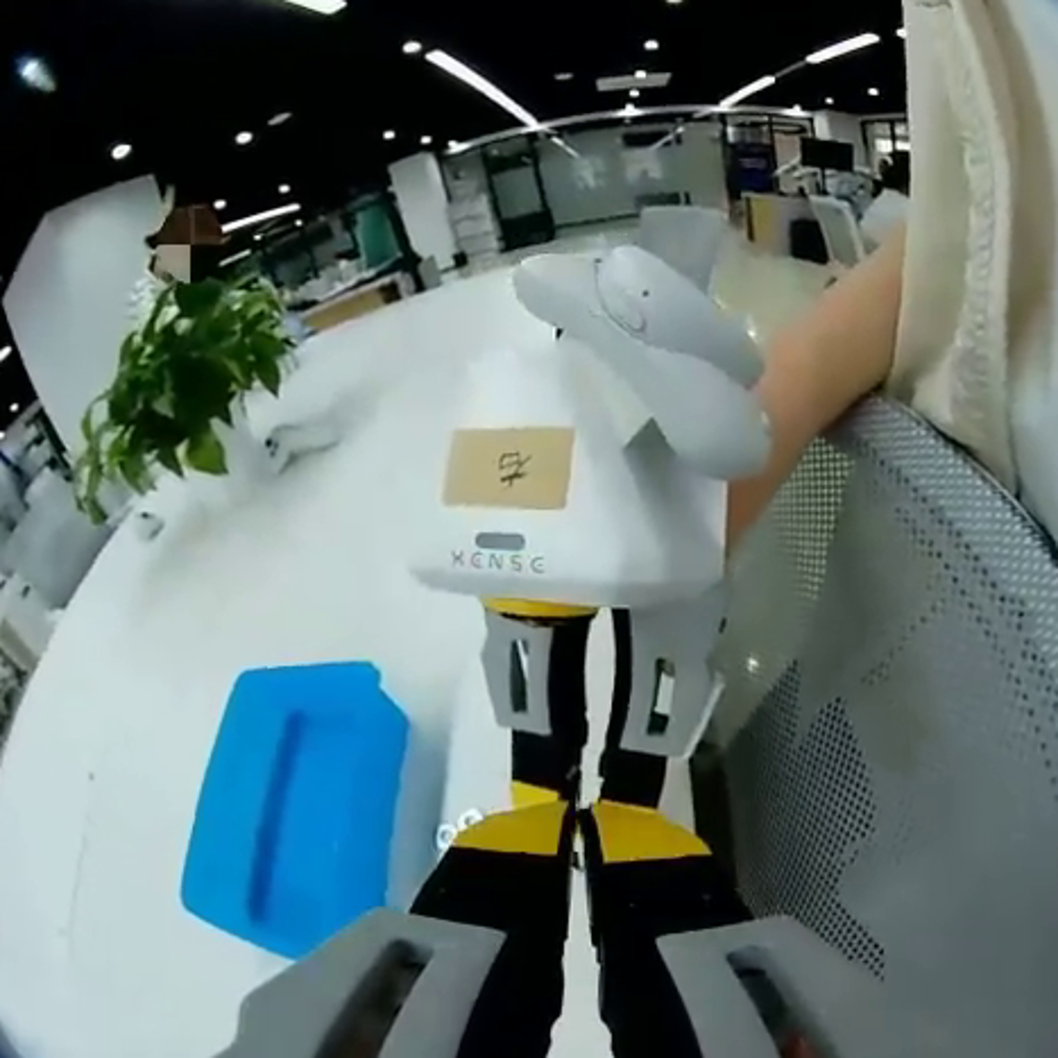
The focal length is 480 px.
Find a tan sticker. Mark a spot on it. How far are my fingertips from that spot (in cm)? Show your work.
Where the fingertips would meet: pixel (597, 795), depth ≈ 11.6 cm
Tan sticker: pixel (508, 463), depth ≈ 8.0 cm
Forward = object depth − fingertip depth = 8.0 − 11.6 = -3.6 cm
Right of the fingertips ≈ -1.7 cm
Down from the fingertips ≈ -7.7 cm
Total distance = √(forward² + right² + down²) = √((-3.6)² + (-1.7)² + (-7.7)²) = 8.7 cm
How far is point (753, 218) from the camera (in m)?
3.131
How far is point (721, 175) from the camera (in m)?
3.925
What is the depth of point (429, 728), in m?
0.269
